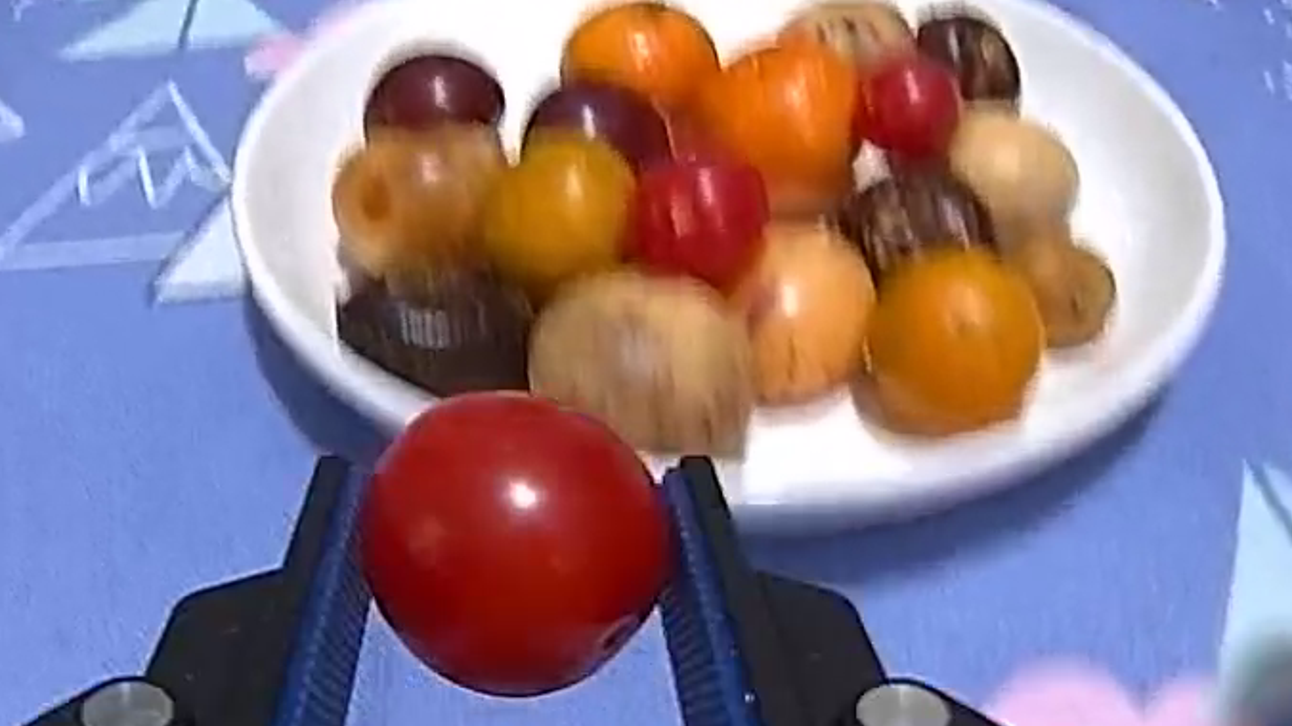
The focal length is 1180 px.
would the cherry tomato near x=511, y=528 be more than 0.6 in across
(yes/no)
yes
